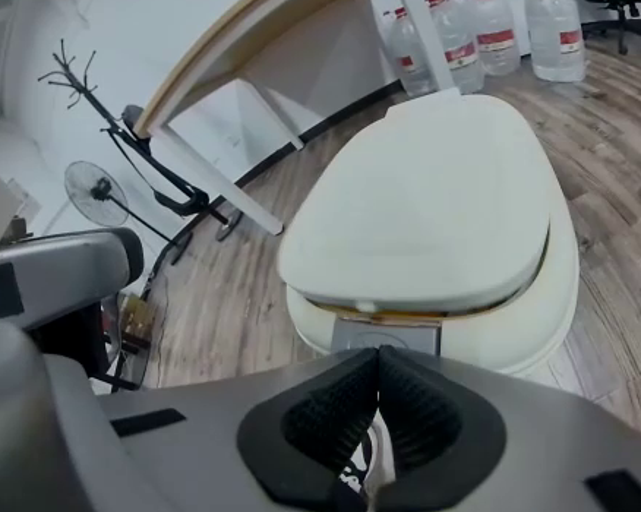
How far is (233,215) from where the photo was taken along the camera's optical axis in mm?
1817

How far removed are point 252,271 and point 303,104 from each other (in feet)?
4.302

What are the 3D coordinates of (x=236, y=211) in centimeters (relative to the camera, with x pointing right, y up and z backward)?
(-70.4, 35.7, -184.5)

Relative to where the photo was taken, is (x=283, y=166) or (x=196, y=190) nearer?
(x=196, y=190)

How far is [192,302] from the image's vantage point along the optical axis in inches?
60.09

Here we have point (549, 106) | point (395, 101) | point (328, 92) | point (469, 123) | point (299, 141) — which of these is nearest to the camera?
point (469, 123)

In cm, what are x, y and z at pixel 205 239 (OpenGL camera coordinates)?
(-107.4, 14.3, -206.1)

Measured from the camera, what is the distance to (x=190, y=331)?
133.5 cm

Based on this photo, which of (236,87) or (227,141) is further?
(227,141)

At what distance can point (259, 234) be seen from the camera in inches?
54.01

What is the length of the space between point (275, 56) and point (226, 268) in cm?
148.9

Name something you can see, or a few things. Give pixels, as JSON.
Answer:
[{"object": "small grey panel", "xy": [387, 334]}]

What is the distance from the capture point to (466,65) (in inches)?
29.22

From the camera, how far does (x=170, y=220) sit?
2660 millimetres

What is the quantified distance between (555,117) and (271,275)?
1.426m

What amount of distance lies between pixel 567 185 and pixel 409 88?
4.170 feet

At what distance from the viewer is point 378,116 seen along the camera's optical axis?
1314mm

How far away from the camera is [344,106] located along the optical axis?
1527 millimetres
